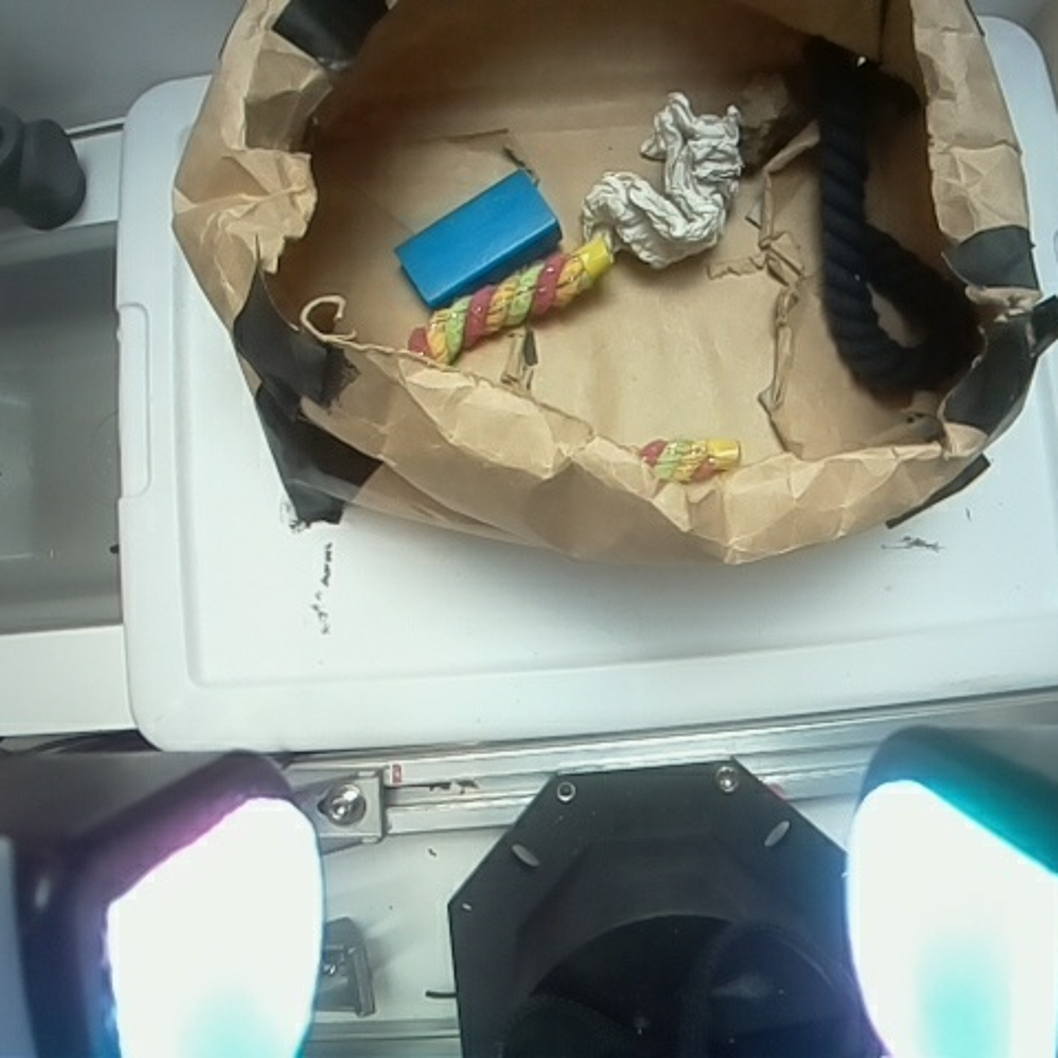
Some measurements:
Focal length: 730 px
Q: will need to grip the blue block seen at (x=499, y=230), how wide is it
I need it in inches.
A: Around 1.3 in
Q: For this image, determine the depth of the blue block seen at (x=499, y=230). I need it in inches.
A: Around 11.1 in
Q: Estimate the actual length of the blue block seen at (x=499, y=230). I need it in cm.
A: Around 5.9 cm
